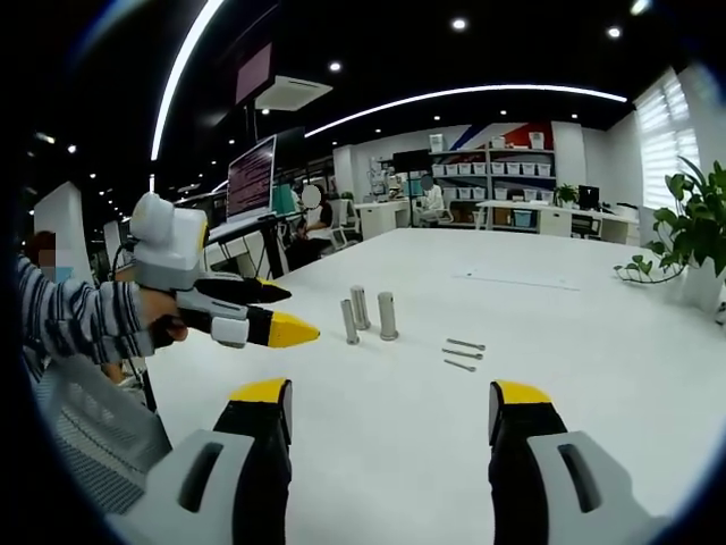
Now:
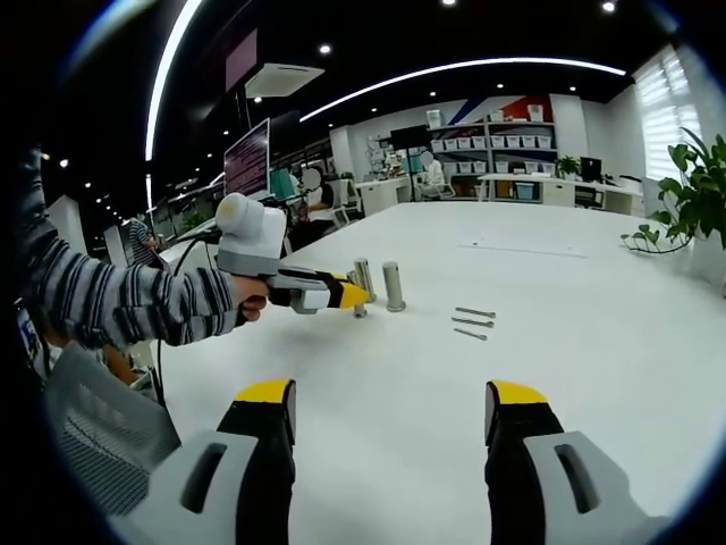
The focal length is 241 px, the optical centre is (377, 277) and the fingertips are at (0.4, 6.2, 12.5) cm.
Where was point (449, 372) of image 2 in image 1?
[438, 402]
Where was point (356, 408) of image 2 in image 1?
[349, 430]
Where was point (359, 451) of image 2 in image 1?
[351, 469]
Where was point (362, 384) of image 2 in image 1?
[354, 408]
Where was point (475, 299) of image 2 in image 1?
[466, 330]
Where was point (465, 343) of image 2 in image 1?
[454, 374]
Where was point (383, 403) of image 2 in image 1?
[375, 428]
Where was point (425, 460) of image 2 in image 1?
[416, 481]
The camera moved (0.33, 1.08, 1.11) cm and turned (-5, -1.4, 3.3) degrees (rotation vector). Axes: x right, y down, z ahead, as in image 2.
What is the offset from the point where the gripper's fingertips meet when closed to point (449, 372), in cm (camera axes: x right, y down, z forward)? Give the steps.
In image 1: (438, 402)
Lens distortion: too large to triangulate
Depth ≈ 20.6 cm
Right of the camera ≈ 6.7 cm
Down from the camera ≈ 8.9 cm
Offset = (right, down, depth) - fingertips = (6.7, 8.9, 20.6) - (0.4, 6.2, 12.5) = (6.3, 2.7, 8.1) cm
Between the fingers? no
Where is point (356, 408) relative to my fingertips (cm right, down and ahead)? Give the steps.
In image 1: (349, 430)
Lens distortion: too large to triangulate
Depth ≈ 18.8 cm
Right of the camera ≈ -1.9 cm
Down from the camera ≈ 11.4 cm
Offset = (right, down, depth) - fingertips = (-1.9, 11.4, 18.8) - (0.4, 6.2, 12.5) = (-2.3, 5.2, 6.3) cm
Between the fingers? no
